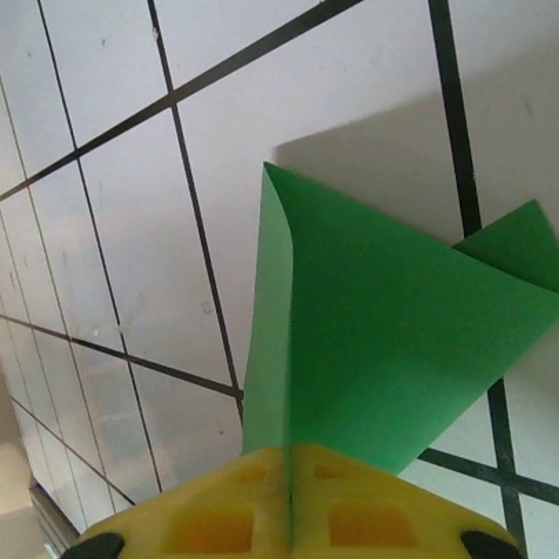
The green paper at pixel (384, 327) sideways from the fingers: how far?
Right by 1.9 cm
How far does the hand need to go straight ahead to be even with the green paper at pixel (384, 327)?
2.4 cm
